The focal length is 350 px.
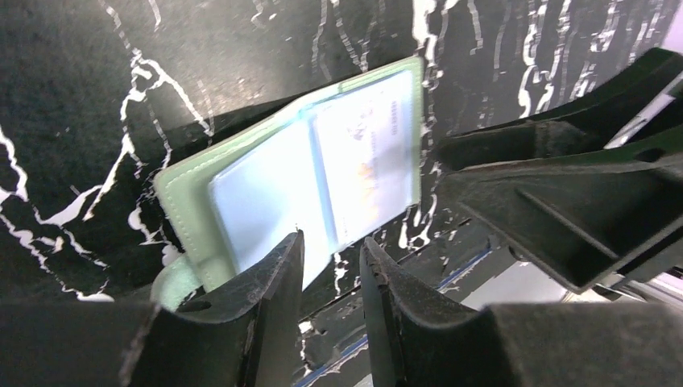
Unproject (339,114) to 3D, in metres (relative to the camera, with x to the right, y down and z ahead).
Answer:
(0.002, -0.041, 0.174)

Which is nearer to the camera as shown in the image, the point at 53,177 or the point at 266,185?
the point at 53,177

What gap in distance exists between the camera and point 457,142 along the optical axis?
0.196 m

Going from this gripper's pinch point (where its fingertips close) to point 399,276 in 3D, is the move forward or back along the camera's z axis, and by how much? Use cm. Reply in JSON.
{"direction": "back", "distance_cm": 5.3}

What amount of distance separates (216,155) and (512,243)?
0.140 m

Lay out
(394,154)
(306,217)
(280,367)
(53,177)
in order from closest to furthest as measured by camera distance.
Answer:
(280,367)
(53,177)
(306,217)
(394,154)

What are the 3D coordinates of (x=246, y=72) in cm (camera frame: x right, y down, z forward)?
(-3.8, -5.3, 14.9)

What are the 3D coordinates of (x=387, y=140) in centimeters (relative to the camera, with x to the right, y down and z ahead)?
(3.0, -3.3, 20.3)

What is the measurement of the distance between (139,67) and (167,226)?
67 millimetres

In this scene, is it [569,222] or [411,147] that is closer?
[569,222]

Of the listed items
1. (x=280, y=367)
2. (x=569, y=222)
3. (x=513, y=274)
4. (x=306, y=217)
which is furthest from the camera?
(x=513, y=274)

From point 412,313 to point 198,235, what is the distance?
114 millimetres

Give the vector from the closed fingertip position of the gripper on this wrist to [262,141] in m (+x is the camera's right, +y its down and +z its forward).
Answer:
(-0.030, -0.042, 0.007)

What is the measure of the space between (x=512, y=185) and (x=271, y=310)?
12.6 cm

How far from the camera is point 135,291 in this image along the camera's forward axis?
157 millimetres

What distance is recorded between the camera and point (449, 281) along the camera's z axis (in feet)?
1.207

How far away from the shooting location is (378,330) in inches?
3.31

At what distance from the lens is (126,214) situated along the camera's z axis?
142 mm

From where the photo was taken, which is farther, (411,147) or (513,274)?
(513,274)

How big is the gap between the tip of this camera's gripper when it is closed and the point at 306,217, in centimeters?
4.0

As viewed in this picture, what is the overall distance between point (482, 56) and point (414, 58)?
0.243ft

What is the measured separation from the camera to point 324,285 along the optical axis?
0.240 metres

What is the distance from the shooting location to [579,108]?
0.592ft

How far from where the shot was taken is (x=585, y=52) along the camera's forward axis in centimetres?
35.1

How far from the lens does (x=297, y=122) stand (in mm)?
164

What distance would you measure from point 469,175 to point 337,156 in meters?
0.066

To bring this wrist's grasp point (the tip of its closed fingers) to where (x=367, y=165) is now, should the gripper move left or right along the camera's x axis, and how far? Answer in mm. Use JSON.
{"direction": "right", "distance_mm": 21}
